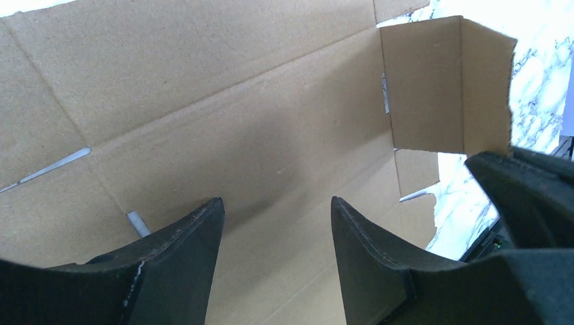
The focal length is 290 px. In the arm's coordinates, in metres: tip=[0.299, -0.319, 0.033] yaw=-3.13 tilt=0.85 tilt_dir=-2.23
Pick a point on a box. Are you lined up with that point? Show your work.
Box: at (216, 95)
Spot straight below the gripper: (254, 191)
Offset right in the image ≈ -0.020 m
Offset up in the image ≈ 0.053 m
Image right, in the arm's axes = (cos(yaw), sin(yaw)) = (cos(-3.13), sin(-3.13)) = (-1.000, -0.012)
Image up, in the arm's axes = (-sin(yaw), cos(yaw)) = (0.012, -1.000)
Move = offset right × image right + offset up × image up = -0.020 × (-1.000, -0.012) + 0.053 × (0.012, -1.000) = (0.021, -0.053) m
Target = tip + move = (0.299, -0.319) + (0.021, -0.053) = (0.320, -0.372) m
Length of the move = √(0.021² + (-0.053)²) = 0.057 m
Lined up (within 0.02 m)? 0.057 ≥ 0.02, so no
